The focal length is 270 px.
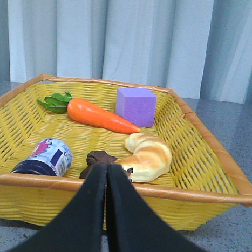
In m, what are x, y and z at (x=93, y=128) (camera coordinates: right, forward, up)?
(-0.058, 0.470, -0.004)

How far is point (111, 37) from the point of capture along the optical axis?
68.8 cm

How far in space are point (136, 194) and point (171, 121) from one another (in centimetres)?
38.0

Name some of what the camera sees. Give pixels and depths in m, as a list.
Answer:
- croissant [148, 155]: 0.326 m
- yellow basket [6, 179]: 0.190 m
- small jar [46, 158]: 0.263 m

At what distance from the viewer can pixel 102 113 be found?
468 millimetres

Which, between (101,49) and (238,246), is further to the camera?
(101,49)

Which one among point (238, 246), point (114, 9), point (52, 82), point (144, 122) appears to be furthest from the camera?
point (114, 9)

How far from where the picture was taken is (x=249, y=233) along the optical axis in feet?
0.951

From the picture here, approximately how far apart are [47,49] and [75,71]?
0.107 m

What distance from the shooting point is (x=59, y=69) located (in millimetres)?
732

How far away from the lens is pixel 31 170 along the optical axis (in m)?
0.239

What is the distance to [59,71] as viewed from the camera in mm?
735

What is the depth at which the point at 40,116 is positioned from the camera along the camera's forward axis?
46.6 cm

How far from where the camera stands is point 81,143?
0.412 m

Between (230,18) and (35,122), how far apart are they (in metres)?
0.559

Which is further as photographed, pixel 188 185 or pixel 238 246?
pixel 188 185

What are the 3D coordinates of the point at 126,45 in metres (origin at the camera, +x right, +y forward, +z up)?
(0.001, 0.700, 0.212)

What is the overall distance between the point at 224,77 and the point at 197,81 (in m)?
0.071
